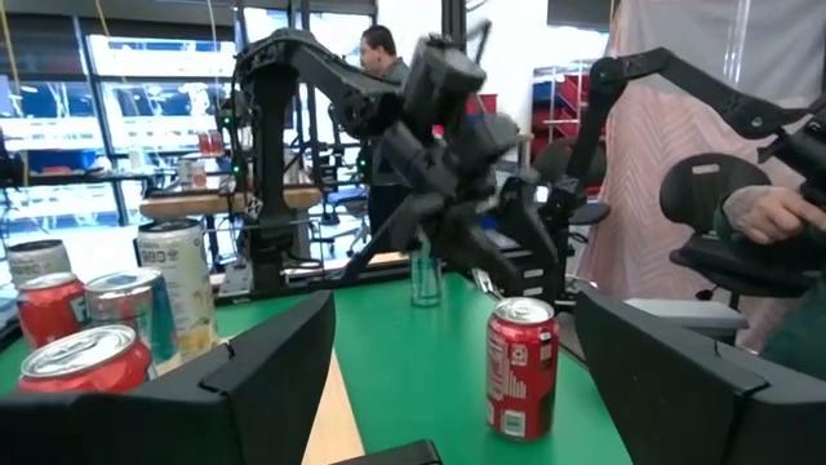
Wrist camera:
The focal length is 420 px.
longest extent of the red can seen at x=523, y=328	13 centimetres
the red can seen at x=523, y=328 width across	6 centimetres
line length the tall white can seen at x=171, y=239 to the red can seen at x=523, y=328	34 centimetres
